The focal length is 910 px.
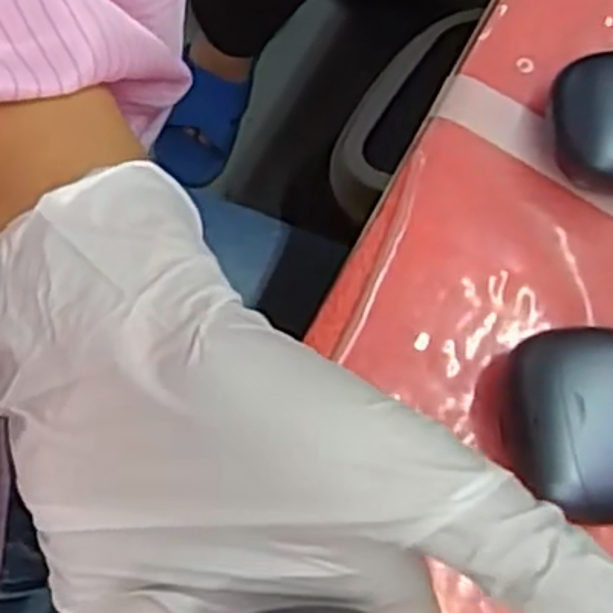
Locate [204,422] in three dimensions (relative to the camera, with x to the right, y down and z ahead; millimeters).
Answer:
(-19, 21, 167)

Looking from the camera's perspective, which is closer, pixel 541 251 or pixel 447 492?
pixel 447 492

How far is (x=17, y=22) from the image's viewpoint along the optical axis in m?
0.207

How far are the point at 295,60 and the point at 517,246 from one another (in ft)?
3.028

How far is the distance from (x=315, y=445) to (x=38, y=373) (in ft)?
0.200

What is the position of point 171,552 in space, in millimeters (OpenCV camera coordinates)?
(-26, 48, 181)

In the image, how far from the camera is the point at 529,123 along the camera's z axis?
32.7cm

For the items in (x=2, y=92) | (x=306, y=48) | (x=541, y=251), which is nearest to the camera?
(x=2, y=92)

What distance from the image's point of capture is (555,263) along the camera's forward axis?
312 mm

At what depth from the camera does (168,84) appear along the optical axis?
0.898 feet

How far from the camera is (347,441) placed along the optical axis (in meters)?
0.166

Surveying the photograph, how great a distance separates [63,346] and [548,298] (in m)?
0.183

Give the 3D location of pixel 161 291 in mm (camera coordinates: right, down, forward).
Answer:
(-29, -3, 182)

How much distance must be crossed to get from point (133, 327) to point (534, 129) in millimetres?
201

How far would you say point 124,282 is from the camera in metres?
0.182

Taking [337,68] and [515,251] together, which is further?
[337,68]

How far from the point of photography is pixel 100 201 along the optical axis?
191 millimetres

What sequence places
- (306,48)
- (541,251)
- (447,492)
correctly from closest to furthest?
(447,492)
(541,251)
(306,48)

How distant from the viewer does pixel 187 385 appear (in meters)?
0.169

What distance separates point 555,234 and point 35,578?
24.0 centimetres

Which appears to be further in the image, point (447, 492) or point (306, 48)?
point (306, 48)

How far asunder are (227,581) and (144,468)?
3.0 centimetres

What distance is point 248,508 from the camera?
0.169m
